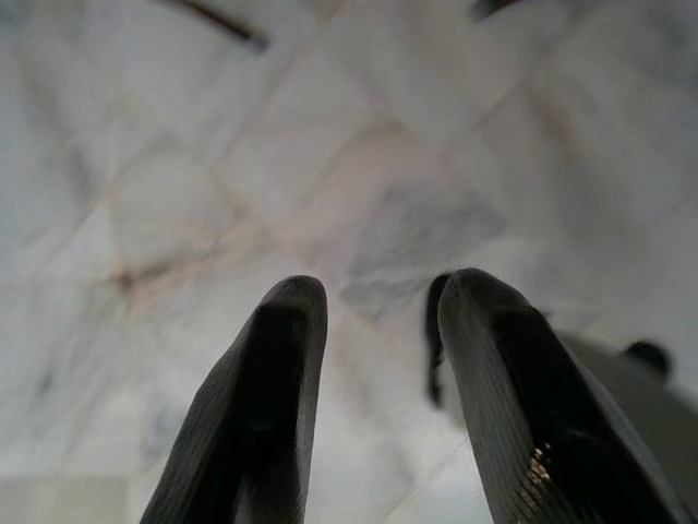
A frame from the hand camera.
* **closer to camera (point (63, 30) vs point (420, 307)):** Point (420, 307).
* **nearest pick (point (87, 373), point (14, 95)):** Point (87, 373).
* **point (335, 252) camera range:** 66 centimeters.
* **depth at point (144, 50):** 80 centimeters.
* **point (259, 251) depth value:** 67 centimeters.
